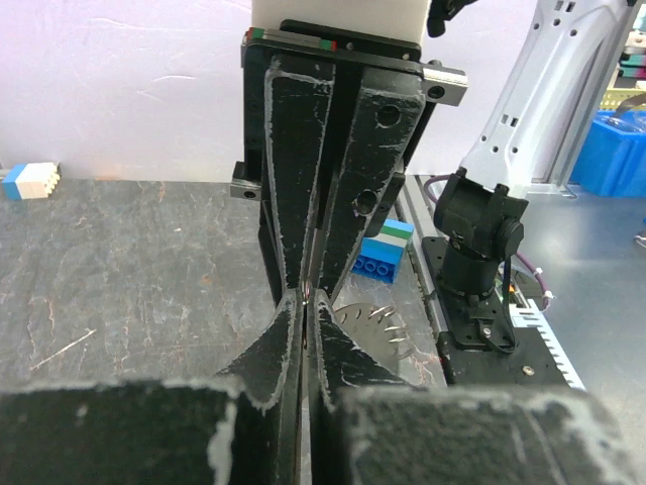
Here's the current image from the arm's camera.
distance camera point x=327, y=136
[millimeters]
154 millimeters or so.

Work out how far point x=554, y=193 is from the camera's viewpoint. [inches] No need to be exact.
Somewhere near 30 inches.

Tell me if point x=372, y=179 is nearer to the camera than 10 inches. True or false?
True

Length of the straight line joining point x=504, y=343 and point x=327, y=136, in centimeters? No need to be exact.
Best guess: 39 centimeters.

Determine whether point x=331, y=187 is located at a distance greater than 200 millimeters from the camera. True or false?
False

